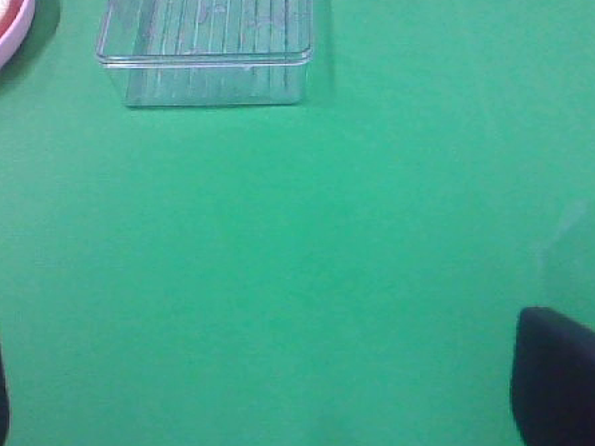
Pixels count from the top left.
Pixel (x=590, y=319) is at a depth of 355 millimetres.
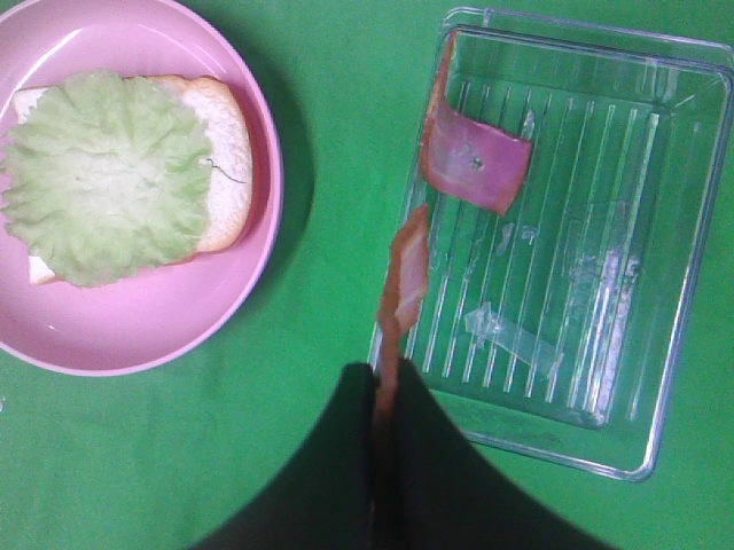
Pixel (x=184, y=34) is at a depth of 313 millimetres.
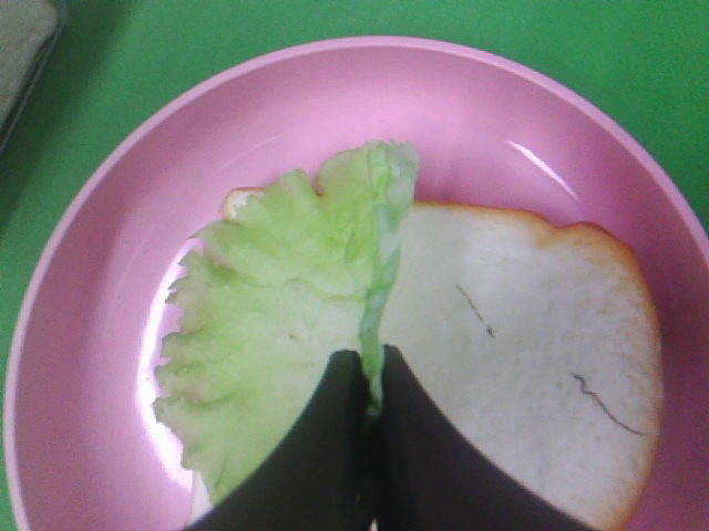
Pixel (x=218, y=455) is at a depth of 153 millimetres.
